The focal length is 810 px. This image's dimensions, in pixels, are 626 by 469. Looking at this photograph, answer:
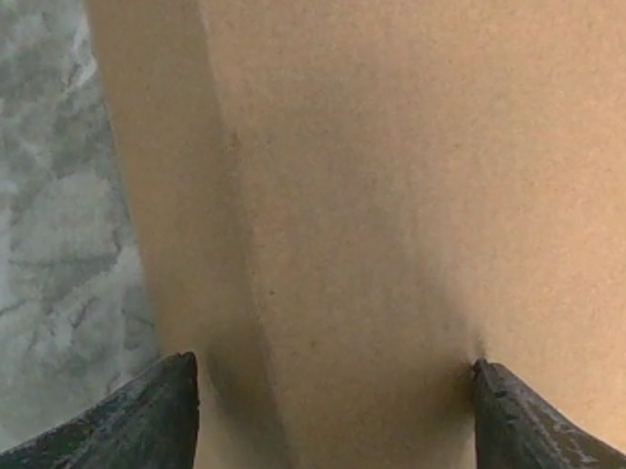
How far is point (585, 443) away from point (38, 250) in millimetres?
114

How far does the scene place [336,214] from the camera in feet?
0.418

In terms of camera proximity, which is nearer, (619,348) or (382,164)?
(382,164)

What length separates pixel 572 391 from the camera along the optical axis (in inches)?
6.14

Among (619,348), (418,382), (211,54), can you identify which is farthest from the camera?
(619,348)

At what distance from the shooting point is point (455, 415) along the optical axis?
0.143m

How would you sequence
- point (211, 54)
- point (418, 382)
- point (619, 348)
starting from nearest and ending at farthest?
point (211, 54), point (418, 382), point (619, 348)

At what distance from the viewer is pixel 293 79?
122mm

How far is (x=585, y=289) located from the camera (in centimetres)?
15.4

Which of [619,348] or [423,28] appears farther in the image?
[619,348]

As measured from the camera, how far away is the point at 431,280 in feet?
0.448

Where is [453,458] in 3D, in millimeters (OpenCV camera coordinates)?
(26, 41, 144)

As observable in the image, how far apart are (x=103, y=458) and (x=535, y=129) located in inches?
3.64

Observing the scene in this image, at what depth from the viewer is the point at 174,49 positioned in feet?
0.418

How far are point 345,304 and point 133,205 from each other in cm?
6.1

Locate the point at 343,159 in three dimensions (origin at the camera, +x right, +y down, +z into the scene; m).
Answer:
(0.005, -0.012, 0.127)

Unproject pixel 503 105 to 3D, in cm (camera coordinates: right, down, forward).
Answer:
(3.3, -2.2, 14.0)

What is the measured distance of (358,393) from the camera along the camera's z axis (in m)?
0.133

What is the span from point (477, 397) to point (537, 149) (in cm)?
4.6

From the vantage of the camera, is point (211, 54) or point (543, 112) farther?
point (543, 112)

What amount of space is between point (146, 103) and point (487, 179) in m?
0.061

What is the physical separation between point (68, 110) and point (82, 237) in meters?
0.025

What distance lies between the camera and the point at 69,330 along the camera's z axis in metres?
0.169
